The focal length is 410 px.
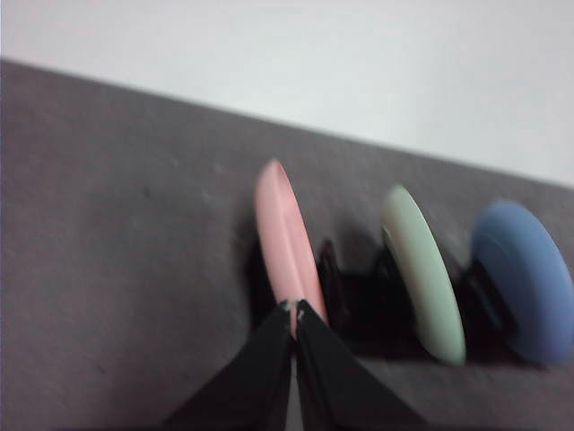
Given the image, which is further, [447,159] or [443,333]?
[447,159]

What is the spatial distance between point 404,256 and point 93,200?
0.37m

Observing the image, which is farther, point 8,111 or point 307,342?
point 8,111

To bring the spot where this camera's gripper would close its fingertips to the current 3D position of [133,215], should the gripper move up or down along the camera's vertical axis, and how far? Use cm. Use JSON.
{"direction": "up", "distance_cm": 3.1}

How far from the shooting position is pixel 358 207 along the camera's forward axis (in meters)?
0.67

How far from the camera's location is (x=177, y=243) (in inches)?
19.27

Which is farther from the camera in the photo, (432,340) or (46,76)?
(46,76)

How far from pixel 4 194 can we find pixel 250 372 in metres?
0.50

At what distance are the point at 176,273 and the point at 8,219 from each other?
0.18 m

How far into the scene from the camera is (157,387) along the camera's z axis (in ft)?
1.19

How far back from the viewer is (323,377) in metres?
0.08

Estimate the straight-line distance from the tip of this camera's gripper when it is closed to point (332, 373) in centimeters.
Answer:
4.2

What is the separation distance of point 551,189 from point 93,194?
98.5 cm

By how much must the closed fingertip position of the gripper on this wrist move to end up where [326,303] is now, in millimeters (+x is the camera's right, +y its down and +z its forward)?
(36, 68, 332)

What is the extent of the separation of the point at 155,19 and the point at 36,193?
0.34 m

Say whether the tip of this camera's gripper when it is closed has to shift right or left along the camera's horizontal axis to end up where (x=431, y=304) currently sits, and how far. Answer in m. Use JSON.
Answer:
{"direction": "right", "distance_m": 0.120}

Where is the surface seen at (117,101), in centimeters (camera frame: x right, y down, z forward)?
(-28.8, -18.9, 67.1)

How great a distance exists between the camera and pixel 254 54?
70.2cm

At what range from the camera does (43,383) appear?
33.5 centimetres

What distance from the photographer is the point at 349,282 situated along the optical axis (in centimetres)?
51.7

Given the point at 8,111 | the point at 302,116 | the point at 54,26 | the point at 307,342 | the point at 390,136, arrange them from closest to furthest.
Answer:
1. the point at 307,342
2. the point at 8,111
3. the point at 54,26
4. the point at 302,116
5. the point at 390,136

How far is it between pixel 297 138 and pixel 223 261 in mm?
359

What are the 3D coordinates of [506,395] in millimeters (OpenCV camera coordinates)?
(249, 211, 480)

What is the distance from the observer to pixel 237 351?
41.2 cm

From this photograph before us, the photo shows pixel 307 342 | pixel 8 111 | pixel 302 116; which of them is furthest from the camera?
pixel 302 116

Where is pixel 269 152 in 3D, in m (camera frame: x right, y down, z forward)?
(-0.042, -0.111, 0.707)

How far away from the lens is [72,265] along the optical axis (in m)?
0.42
